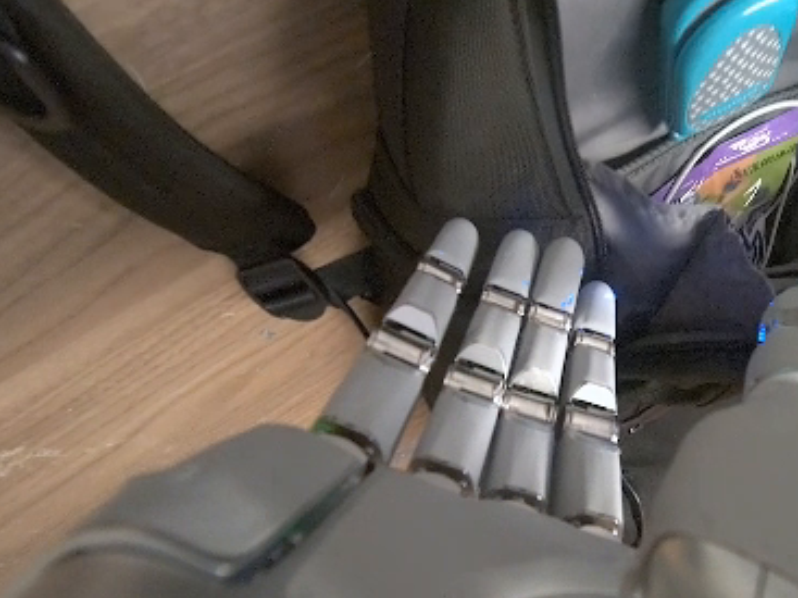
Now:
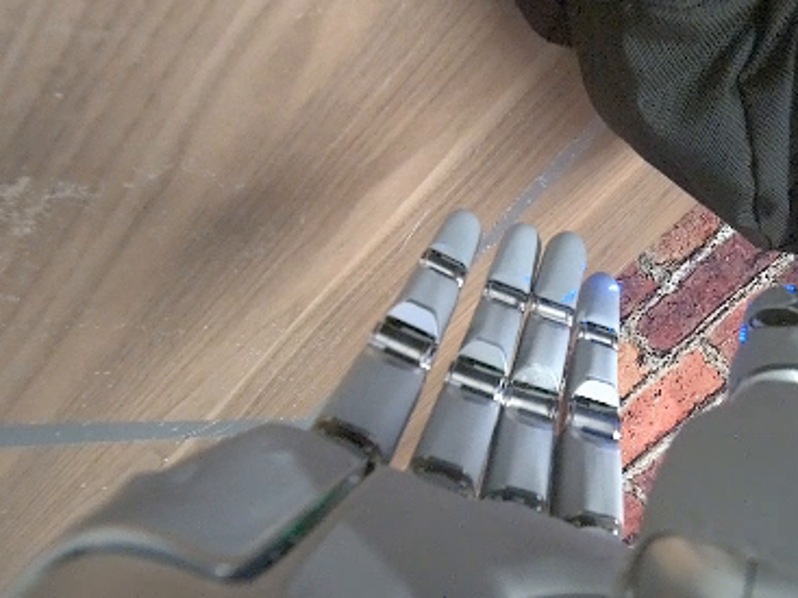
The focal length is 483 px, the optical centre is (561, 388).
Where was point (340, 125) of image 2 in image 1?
[256, 418]
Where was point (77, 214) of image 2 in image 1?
[43, 464]
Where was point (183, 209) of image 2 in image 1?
[122, 462]
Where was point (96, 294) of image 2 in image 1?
[27, 511]
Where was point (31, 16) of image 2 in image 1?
[76, 379]
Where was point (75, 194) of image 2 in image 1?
[49, 454]
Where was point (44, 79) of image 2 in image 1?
[66, 402]
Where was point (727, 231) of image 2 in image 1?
hidden
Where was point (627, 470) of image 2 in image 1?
out of view
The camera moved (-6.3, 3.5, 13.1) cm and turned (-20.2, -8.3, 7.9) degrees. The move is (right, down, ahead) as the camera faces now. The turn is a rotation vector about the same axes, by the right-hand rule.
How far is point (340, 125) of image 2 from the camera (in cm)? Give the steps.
In image 1: (256, 418)
Lens distortion: small, but non-square pixels can throw off triangulation
Depth by eye ≈ 22.2 cm
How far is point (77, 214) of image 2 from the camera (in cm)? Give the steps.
In image 1: (43, 464)
Lens distortion: small, but non-square pixels can throw off triangulation
Depth by eye ≈ 18.5 cm
